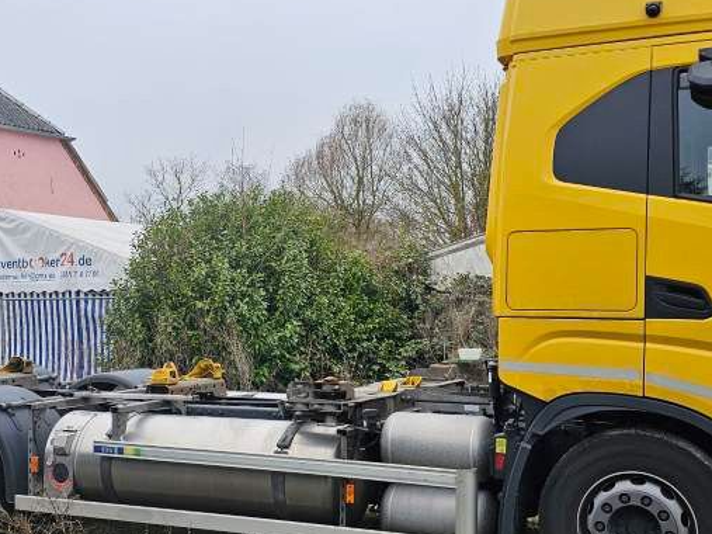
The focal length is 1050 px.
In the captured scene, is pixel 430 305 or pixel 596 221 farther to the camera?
pixel 430 305

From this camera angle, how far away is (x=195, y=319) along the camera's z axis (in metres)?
13.9

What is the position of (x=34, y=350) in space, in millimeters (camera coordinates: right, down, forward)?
(-5244, 1362, 16772)

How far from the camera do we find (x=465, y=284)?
686 inches

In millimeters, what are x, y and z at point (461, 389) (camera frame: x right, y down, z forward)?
(689, 810, 6862)

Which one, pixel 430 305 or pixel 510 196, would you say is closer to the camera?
pixel 510 196

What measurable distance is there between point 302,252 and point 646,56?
30.7ft

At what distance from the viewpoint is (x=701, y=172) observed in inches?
210

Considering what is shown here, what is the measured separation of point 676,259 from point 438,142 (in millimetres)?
22397

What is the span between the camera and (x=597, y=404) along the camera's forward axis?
543 centimetres

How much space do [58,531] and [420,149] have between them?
847 inches

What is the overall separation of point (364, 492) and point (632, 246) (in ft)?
7.15

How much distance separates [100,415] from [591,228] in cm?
369

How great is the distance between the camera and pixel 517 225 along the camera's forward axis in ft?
18.5

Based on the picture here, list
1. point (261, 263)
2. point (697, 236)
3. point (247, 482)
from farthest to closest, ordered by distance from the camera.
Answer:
point (261, 263)
point (247, 482)
point (697, 236)

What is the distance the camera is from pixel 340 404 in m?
6.53

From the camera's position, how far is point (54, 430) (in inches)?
283

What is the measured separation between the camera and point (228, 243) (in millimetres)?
14117

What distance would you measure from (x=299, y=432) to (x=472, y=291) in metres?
11.1

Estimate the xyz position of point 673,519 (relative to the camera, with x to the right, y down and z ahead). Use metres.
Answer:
(1.61, 1.28, 5.31)

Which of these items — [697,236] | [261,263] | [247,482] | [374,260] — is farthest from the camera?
[374,260]

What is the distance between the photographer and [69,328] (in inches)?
644

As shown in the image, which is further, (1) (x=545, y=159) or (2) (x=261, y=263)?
(2) (x=261, y=263)
